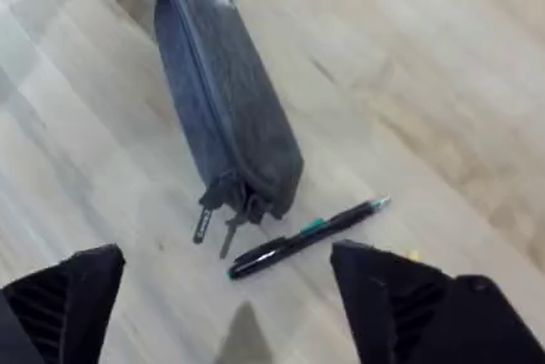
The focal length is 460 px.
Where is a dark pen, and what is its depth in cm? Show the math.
Pixel: (307, 236)
Opposite edges: (228, 272), (388, 200)
Apparent size = sqrt((388 - 228)**2 + (272 - 200)**2) = 175 px
Actual size ~ 14.1 cm
Distance = focal length * actual size / apparent size = 460 * 14.1 / 175 = 37.1 cm
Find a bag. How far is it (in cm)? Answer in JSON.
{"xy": [226, 103], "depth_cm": 32.2}
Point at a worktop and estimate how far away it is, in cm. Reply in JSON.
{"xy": [472, 139], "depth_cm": 36.7}
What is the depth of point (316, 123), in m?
0.400
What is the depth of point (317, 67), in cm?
40.9
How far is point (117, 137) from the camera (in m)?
0.445
